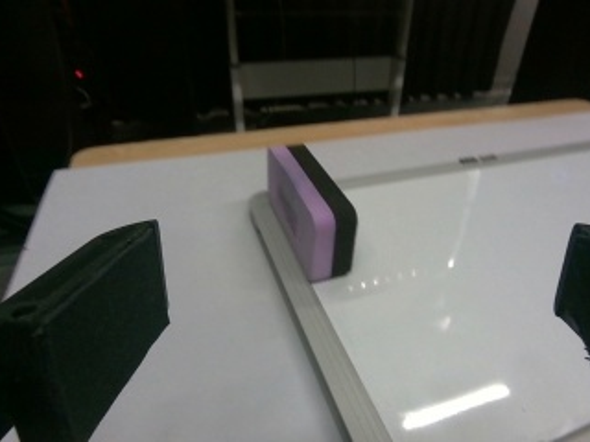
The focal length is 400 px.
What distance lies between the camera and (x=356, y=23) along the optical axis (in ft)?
5.871

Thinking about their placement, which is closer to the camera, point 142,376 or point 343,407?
point 343,407

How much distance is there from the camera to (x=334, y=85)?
1880 mm

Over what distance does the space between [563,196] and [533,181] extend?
2.9 cm

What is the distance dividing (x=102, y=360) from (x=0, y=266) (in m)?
1.426

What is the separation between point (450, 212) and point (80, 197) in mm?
314

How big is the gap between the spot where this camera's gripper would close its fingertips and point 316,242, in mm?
116

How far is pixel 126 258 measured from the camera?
7.5cm

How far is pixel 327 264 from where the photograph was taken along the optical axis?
0.769 feet

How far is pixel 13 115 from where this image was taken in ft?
4.074

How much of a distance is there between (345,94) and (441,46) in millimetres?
717

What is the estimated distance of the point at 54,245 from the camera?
29.9 centimetres

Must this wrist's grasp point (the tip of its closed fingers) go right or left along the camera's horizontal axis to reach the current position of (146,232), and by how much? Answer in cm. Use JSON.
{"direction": "left", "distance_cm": 4.8}

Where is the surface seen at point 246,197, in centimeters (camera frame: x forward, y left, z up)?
(35.3, 4.2, 2.0)

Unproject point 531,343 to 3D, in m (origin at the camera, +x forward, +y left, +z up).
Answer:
(0.213, -0.132, -0.068)

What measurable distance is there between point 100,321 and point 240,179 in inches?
12.58

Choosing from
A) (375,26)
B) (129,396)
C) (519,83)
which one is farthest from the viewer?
(375,26)

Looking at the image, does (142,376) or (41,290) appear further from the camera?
(142,376)

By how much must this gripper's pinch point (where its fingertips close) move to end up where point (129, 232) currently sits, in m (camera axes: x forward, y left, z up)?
(-0.030, 0.051, 0.004)

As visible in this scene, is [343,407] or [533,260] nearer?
[343,407]

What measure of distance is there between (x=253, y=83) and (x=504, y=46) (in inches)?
64.06

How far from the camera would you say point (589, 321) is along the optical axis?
0.248 feet

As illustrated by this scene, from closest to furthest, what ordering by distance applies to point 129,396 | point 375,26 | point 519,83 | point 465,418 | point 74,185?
1. point 465,418
2. point 129,396
3. point 74,185
4. point 519,83
5. point 375,26

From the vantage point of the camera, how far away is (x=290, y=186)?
0.262m

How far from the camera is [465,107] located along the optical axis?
2.349m

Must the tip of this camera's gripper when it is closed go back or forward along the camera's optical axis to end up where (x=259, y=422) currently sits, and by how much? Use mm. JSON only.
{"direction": "forward", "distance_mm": 77}

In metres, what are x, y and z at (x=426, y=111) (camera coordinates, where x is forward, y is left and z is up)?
(2.306, -0.780, 0.648)
